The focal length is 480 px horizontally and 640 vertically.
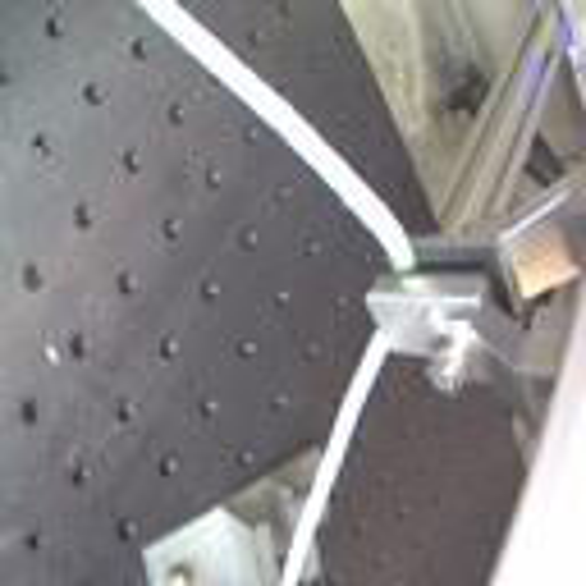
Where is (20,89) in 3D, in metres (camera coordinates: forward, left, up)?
(0.143, 0.092, 0.052)

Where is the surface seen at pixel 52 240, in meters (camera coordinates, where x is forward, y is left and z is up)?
(0.150, 0.080, 0.013)

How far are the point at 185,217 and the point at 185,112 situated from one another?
0.104ft

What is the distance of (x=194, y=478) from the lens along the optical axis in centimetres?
18.1

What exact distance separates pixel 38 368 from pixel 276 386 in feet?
0.324

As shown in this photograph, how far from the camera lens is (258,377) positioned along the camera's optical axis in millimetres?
200

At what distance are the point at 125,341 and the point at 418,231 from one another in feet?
0.560

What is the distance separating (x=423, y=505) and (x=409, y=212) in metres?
0.128

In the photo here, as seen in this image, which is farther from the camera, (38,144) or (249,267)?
(249,267)

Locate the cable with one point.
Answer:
[345,437]

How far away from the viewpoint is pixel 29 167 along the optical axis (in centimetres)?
14.5

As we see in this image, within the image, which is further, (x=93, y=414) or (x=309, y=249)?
(x=309, y=249)

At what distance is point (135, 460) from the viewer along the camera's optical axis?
0.546 feet

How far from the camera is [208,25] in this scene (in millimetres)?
188

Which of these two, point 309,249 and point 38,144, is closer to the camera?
point 38,144

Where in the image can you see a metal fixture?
[437,309]

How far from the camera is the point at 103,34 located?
161 millimetres

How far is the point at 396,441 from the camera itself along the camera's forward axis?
0.251 m

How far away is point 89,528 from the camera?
0.155 meters
